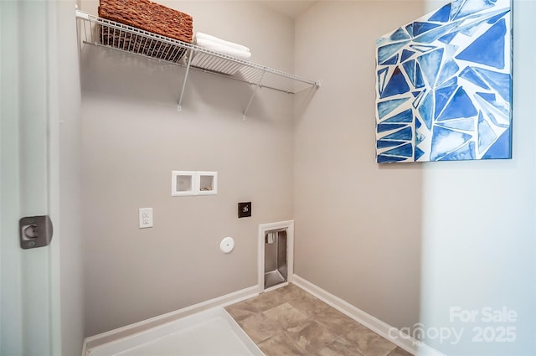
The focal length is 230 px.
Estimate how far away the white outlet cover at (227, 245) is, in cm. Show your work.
Edges: (227, 236), (227, 253)
Real size ≈ 13.5 cm
Apparent size = 253 - 236 = 17 px
Distance from the camera = focal length * real size / apparent size = 230 * 13.5 / 17 = 182.6 cm
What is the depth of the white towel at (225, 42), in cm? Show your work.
Edges: (195, 35), (248, 48)
Real size ≈ 35.4 cm
Apparent size = sqrt((248 - 195)^2 + (48 - 35)^2) = 55 px
Distance from the camera = focal length * real size / apparent size = 230 * 35.4 / 55 = 148.0 cm
